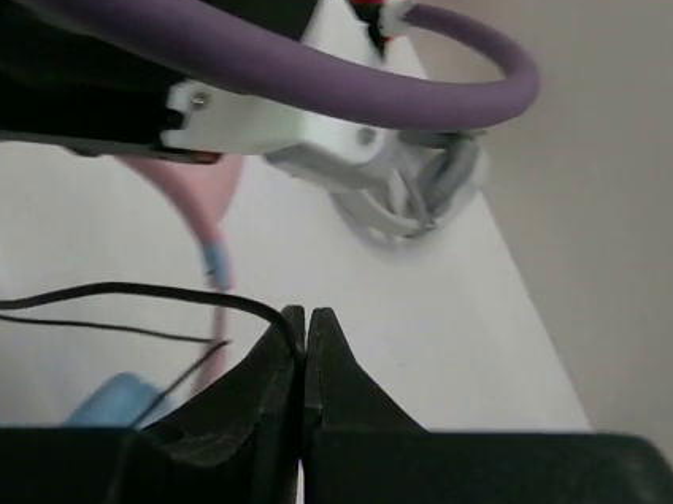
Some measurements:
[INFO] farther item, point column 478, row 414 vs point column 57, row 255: point column 478, row 414
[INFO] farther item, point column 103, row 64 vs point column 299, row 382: point column 103, row 64
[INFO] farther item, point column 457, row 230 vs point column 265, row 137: point column 457, row 230
